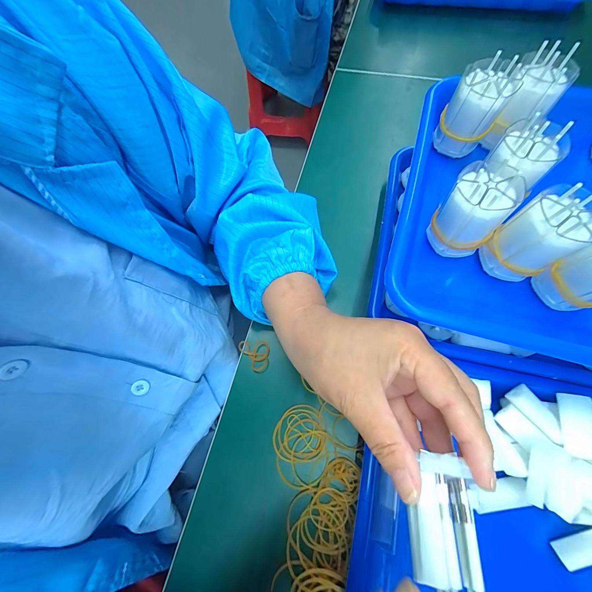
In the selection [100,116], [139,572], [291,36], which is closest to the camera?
[100,116]

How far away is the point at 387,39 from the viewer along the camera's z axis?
489mm

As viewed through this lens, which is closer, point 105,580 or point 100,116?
point 100,116

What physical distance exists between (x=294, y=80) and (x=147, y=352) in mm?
1270

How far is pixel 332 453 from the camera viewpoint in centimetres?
25.1

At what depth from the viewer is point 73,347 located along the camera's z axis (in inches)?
7.00

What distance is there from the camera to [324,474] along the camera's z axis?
245mm

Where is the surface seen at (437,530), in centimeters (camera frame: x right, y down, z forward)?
(6.9, 11.4, 13.5)

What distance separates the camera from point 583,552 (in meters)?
0.204

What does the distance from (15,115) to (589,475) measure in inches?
16.39

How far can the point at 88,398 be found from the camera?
0.634ft

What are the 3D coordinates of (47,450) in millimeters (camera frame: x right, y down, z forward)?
(-151, 94, 167)

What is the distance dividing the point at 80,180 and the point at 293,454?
10.23 inches

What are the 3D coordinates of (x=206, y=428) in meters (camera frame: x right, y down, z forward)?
(-0.087, 0.129, 0.268)

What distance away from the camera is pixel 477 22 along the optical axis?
464 millimetres

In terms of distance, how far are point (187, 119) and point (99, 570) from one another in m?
0.348

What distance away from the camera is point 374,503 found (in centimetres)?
24.0

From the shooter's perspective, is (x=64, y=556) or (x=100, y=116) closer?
(x=100, y=116)

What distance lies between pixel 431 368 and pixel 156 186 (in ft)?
0.736

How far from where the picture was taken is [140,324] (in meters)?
0.187

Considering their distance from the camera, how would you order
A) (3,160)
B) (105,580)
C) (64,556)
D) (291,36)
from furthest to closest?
1. (291,36)
2. (105,580)
3. (64,556)
4. (3,160)

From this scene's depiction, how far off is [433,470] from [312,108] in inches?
52.85

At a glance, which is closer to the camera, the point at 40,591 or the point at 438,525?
the point at 438,525
